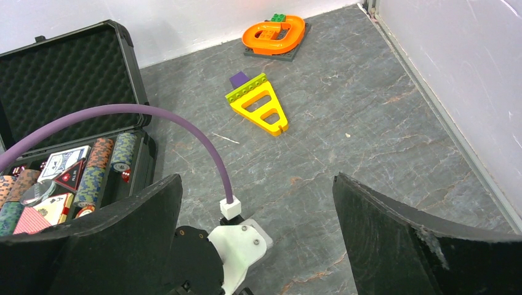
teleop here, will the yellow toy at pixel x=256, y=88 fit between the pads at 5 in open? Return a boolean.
True
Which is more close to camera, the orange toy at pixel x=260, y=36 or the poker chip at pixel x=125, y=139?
The poker chip.
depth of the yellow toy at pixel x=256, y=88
21.9 in.
